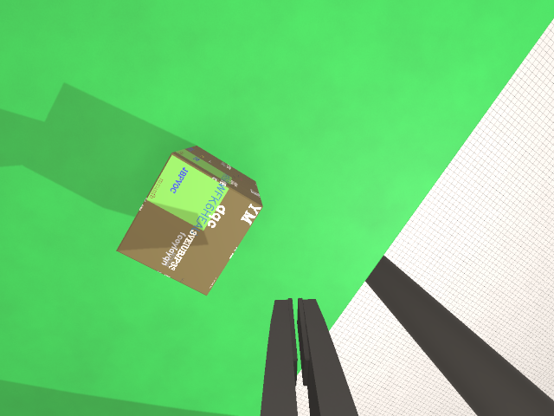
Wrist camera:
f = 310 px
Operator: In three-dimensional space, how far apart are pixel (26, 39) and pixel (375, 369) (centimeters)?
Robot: Measured in 3D, the distance from pixel (26, 39) to pixel (375, 369) is 161.5 centimeters.
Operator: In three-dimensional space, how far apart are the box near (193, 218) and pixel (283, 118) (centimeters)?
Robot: Measured in 3D, the distance from the box near (193, 218) to pixel (283, 118) is 13.2 centimeters.
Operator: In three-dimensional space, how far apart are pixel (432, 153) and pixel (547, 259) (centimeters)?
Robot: Measured in 3D, the distance from pixel (432, 153) to pixel (547, 259) is 156.9 centimeters.
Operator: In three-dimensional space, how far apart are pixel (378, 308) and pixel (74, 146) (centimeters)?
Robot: Measured in 3D, the distance from pixel (378, 308) to pixel (74, 146) is 135.6 centimeters.
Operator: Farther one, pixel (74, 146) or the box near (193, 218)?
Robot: Of the two, pixel (74, 146) and the box near (193, 218), the farther is pixel (74, 146).
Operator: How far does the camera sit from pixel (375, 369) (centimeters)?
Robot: The z-distance from the camera to pixel (375, 369) is 143.4 centimeters.
